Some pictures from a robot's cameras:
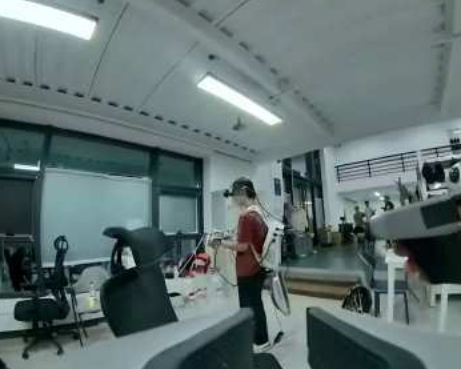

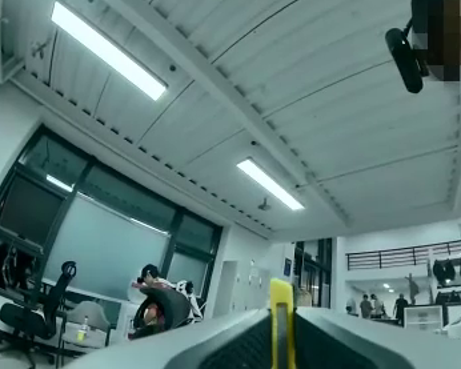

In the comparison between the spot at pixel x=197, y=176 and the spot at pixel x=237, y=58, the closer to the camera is the spot at pixel x=237, y=58.
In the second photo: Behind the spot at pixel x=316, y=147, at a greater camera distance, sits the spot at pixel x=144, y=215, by 1.14 m.
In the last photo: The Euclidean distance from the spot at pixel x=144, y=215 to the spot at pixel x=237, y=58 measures 2.72 m.
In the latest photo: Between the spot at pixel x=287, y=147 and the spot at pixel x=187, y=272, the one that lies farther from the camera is the spot at pixel x=187, y=272.
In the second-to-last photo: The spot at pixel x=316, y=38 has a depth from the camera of 1.61 m.
